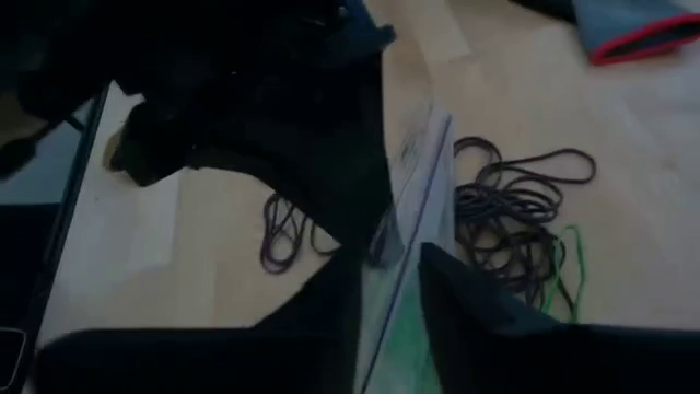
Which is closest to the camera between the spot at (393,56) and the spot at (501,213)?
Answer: The spot at (501,213)
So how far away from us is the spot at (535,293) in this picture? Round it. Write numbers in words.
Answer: Twenty-two centimetres
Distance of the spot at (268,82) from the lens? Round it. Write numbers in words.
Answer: Eleven centimetres
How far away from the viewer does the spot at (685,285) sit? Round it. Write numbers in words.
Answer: Twenty-one centimetres
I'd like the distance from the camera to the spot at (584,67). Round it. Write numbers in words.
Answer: Thirty centimetres
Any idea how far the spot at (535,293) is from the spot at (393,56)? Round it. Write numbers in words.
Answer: Twenty-six centimetres
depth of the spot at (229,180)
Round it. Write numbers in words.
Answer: Thirty-three centimetres
